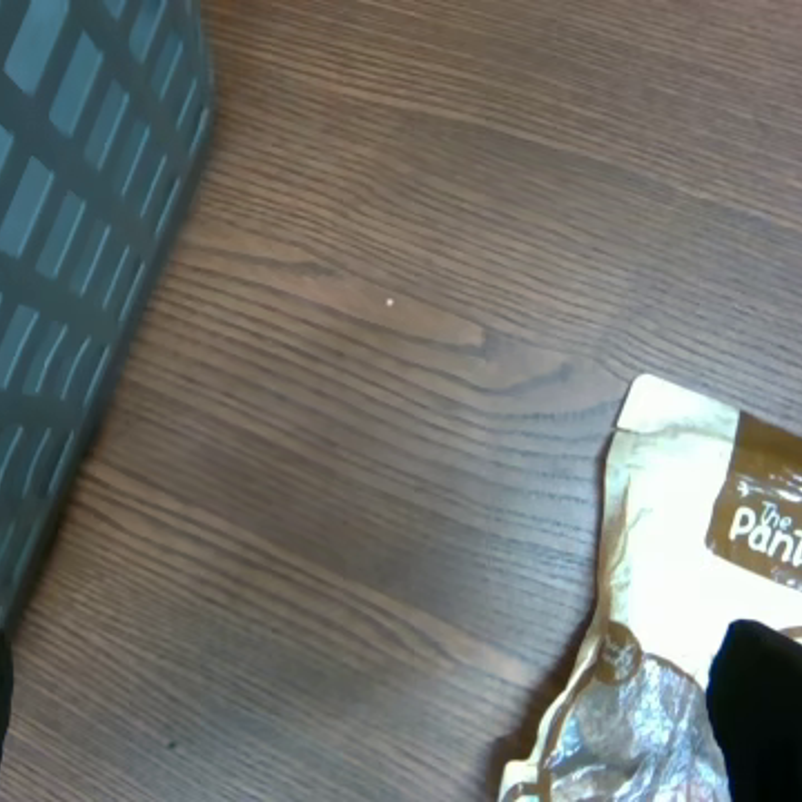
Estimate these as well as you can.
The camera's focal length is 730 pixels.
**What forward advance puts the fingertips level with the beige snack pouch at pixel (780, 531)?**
Roughly 154 mm.

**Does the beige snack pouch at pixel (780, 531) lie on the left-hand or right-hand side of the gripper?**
Right!

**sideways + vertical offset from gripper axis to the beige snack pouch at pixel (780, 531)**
166 mm to the right, 92 mm down.

